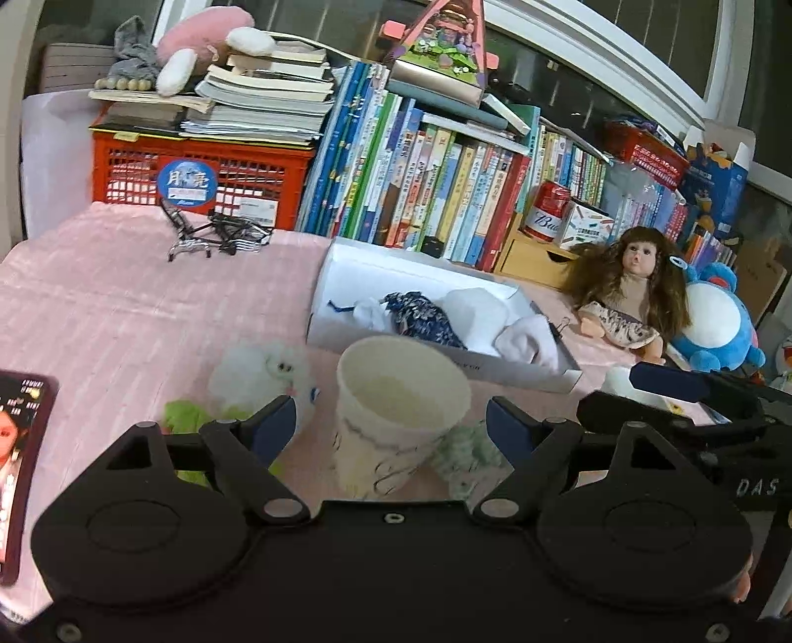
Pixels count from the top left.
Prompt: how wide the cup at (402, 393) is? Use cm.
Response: It's about 6.5 centimeters across.

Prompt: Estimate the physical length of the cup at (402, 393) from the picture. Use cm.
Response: Looks like 9.2 centimeters.

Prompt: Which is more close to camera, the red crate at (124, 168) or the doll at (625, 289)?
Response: The closer one is the red crate.

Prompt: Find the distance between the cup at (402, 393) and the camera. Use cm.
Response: Roughly 21.6 centimeters from the viewpoint.

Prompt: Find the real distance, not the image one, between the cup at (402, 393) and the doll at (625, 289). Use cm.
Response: The distance is about 54.0 centimeters.

